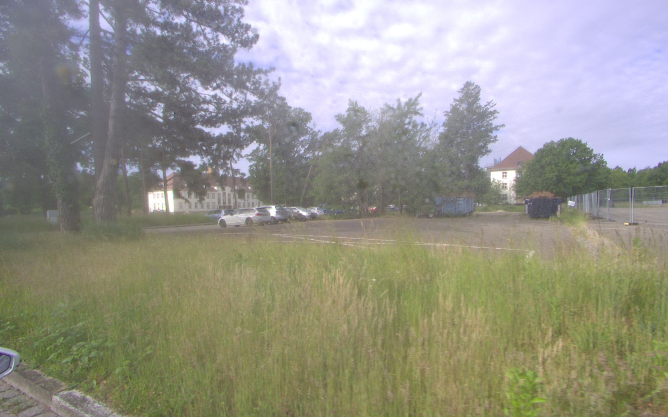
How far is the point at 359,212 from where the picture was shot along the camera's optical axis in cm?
3097

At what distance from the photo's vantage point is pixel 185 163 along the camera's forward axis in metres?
42.5

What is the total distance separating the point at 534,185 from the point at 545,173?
3.46m

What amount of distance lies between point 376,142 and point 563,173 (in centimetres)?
5240

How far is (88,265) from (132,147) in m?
77.7

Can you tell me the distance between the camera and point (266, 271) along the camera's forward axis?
5775 millimetres

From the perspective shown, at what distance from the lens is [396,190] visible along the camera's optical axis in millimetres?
29511

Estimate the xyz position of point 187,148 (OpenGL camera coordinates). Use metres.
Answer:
(-8.93, 3.51, -21.72)

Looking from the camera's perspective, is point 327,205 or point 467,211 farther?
point 327,205

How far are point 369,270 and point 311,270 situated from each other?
965mm

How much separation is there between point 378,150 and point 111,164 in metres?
20.5

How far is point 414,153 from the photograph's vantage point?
28999 millimetres

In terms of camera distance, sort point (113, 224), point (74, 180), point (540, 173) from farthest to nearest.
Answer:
1. point (540, 173)
2. point (74, 180)
3. point (113, 224)

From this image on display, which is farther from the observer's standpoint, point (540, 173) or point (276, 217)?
point (540, 173)

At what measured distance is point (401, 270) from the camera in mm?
4736

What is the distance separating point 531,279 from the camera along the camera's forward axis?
4115 mm

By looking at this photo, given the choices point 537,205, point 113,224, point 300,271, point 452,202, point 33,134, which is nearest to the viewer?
point 300,271

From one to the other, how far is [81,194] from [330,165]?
20.9 metres

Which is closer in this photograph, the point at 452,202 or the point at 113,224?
the point at 113,224

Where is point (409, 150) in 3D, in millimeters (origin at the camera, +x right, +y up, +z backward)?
(6333, 4642, -29554)

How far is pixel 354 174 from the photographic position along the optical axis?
30.3 m

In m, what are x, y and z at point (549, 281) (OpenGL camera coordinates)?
(2.43, -0.79, -3.99)

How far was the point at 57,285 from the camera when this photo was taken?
4746 mm
